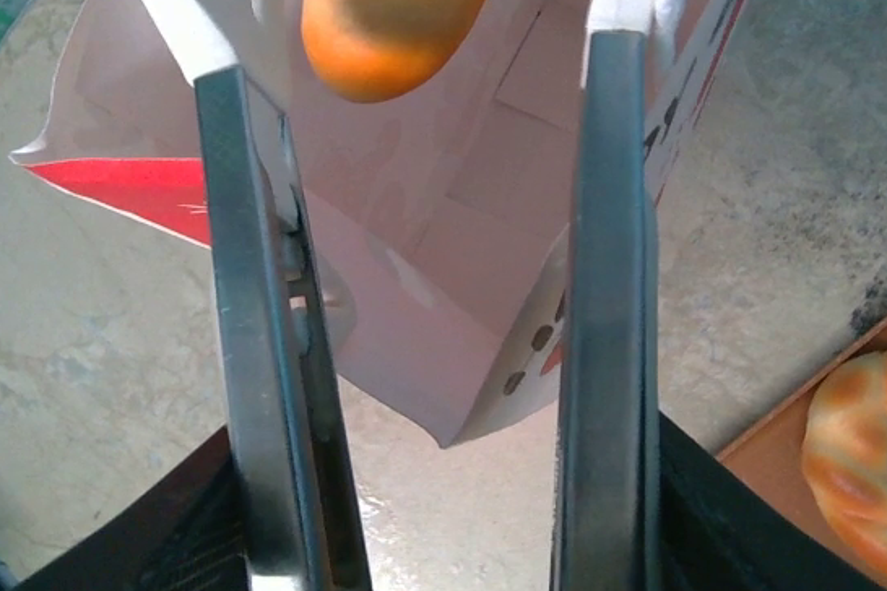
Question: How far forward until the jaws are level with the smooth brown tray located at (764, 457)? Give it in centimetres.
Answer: 14.6 cm

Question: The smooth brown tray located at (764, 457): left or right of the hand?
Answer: right

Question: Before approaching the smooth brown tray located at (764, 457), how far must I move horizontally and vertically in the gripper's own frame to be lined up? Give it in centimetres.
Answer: 15.4 cm right / 17.5 cm down

